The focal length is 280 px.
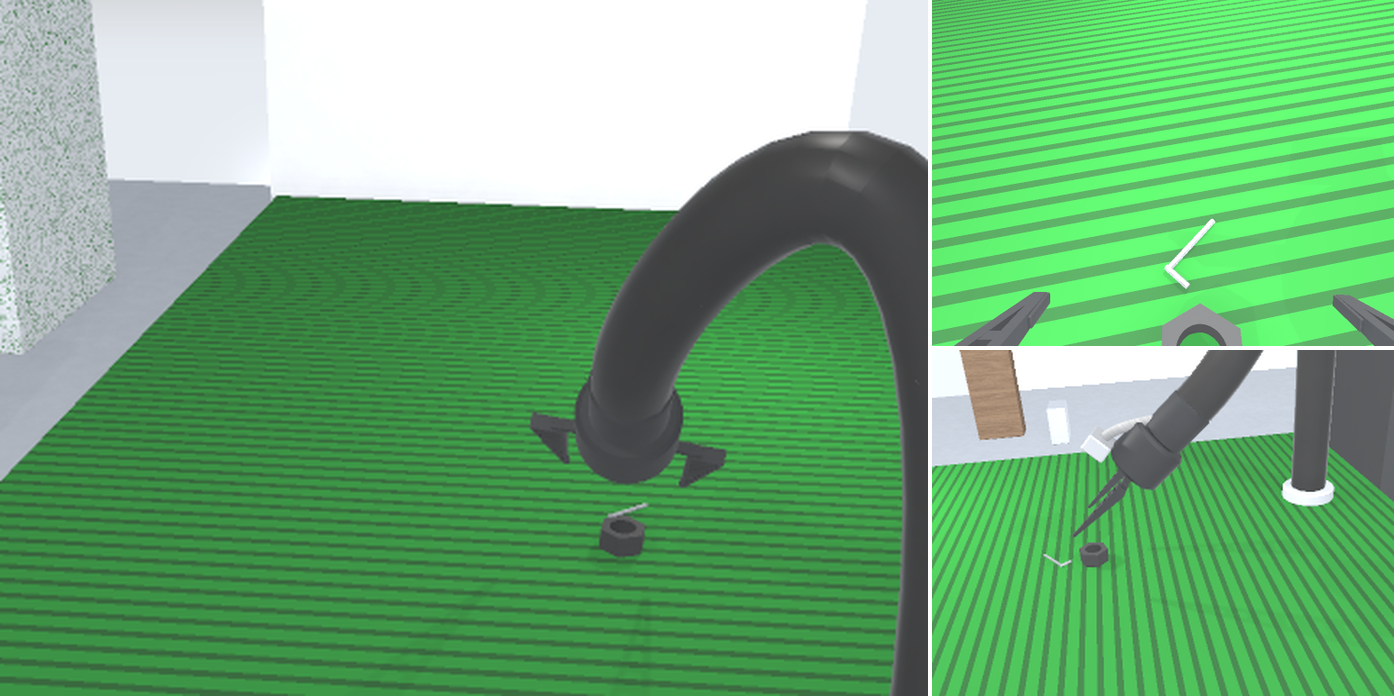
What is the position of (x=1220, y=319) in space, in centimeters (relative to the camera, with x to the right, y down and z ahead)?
(2.9, 7.4, 13.9)

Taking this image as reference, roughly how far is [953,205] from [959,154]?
0.07m

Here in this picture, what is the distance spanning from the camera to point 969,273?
7.34 inches

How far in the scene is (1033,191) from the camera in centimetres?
22.9

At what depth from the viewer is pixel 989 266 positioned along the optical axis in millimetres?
189

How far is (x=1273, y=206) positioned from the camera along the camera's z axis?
7.96 inches

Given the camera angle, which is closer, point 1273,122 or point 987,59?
point 1273,122

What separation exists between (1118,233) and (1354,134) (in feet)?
0.72

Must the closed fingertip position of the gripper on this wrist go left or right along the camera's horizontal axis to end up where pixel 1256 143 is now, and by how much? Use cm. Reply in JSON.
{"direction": "right", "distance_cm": 7.3}

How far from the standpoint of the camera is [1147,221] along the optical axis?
0.20m

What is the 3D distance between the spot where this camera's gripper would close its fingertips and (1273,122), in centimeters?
21.0

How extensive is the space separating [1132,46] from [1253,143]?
23.9 centimetres

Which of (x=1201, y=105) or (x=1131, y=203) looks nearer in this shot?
(x=1131, y=203)

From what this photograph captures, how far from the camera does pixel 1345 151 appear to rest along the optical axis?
0.23 meters

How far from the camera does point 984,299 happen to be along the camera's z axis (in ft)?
0.57

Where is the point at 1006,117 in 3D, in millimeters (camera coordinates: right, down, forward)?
(-170, -60, 299)

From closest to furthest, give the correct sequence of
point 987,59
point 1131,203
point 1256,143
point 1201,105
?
point 1131,203
point 1256,143
point 1201,105
point 987,59

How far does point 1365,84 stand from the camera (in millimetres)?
289

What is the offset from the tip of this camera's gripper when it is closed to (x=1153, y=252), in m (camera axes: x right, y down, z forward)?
(-0.016, 0.009, 0.087)

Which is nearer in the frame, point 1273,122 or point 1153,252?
point 1153,252

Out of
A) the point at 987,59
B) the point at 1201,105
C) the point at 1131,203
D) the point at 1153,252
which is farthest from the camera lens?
the point at 987,59

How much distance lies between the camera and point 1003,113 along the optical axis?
304 mm

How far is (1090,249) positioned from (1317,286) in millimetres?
146

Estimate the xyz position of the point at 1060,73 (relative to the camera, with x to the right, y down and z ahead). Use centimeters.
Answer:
(-13.1, -12.7, 35.2)

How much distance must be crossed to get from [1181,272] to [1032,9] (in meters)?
0.56

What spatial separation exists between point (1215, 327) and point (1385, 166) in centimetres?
19.0
